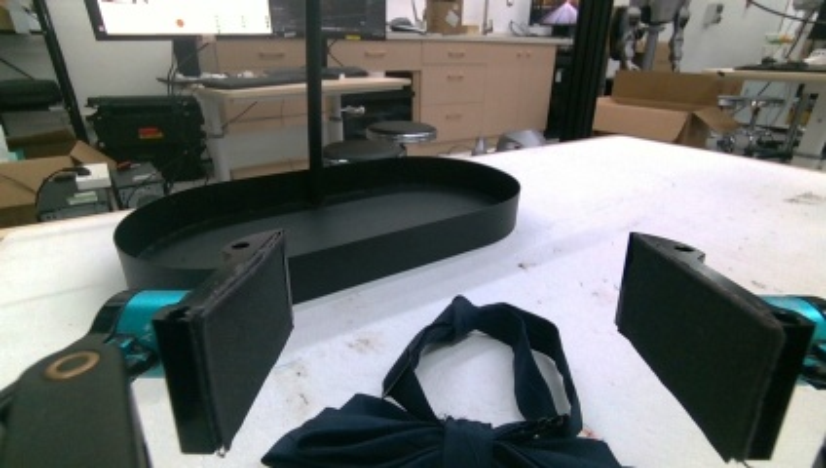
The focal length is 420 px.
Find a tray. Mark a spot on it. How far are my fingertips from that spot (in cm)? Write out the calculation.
Where the fingertips would meet: at (449, 262), depth ≈ 11.4 cm
Tray: at (322, 219), depth ≈ 35.7 cm
Ahead = object depth − fingertip depth = 35.7 − 11.4 = 24.3 cm
Right of the fingertips ≈ -8.6 cm
Down from the fingertips ≈ -2.0 cm
Total distance = √(ahead² + right² + down²) = √(24.3² + (-8.6)² + (-2.0)²) = 25.9 cm
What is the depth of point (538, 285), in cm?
26.6
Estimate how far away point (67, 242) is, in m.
0.313
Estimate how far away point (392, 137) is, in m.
1.814
